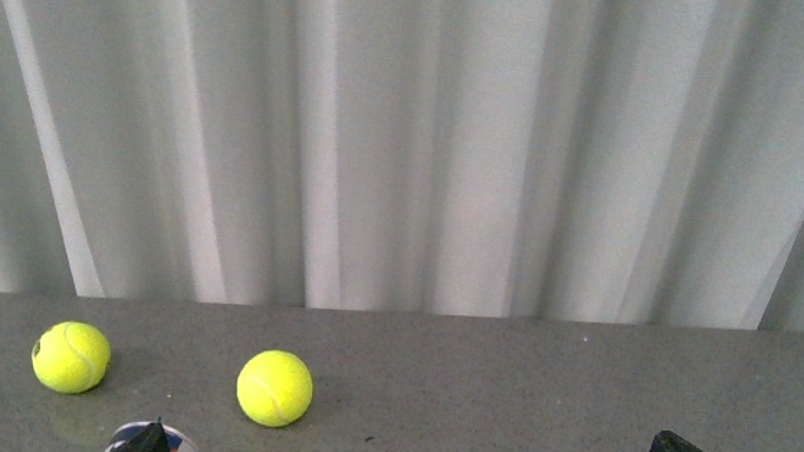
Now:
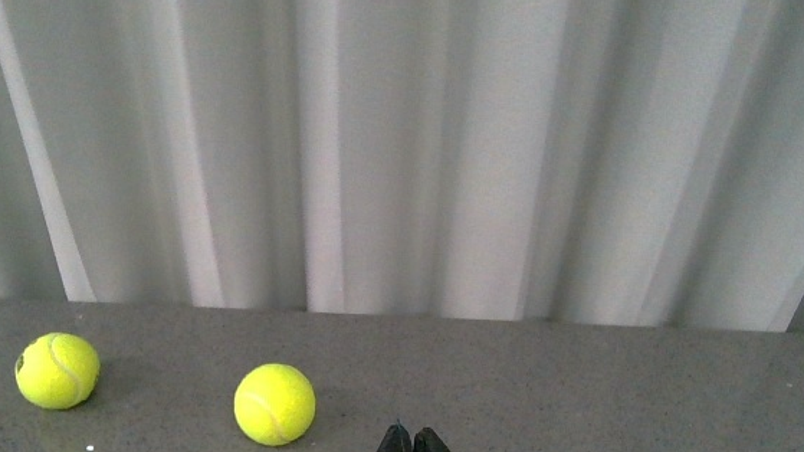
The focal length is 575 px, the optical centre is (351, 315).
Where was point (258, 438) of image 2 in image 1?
[259, 419]
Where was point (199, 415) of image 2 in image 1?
[203, 399]
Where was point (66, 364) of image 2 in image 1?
[80, 350]
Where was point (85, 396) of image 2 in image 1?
[97, 381]
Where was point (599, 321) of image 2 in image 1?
[581, 318]
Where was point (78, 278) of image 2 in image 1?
[88, 274]
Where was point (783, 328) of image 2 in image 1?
[753, 326]
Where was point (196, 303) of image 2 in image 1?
[200, 298]
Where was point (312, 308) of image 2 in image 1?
[310, 304]
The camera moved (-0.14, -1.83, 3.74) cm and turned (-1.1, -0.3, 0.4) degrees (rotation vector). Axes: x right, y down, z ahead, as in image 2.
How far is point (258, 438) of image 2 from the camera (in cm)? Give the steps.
Same point in image 1: (259, 419)
Lens distortion: small
Without the rotation = (259, 419) rotated by (1.1, 0.3, -0.4) degrees = (263, 408)
Disparity in y = 408 - 438 = -30 px
Pixels from centre = 408 - 315 = 93 px
Depth = (focal length · move down - pixels from centre · move ahead) / disparity = (575 · (-1.83) - 93 · 3.74) / (-30) = (-1052.25 - 347.82) / (-30) = -1400.07 / (-30) = 46.7 cm
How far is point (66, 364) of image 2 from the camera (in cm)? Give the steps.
Same point in image 1: (80, 350)
Lens distortion: small
Without the rotation = (80, 350) rotated by (1.1, 0.3, -0.4) degrees = (84, 341)
Disparity in y = 341 - 364 = -23 px
Pixels from centre = 341 - 315 = 26 px
Depth = (focal length · move down - pixels from centre · move ahead) / disparity = (575 · (-1.83) - 26 · 3.74) / (-23) = (-1052.25 - 97.24) / (-23) = -1149.49 / (-23) = 50.0 cm
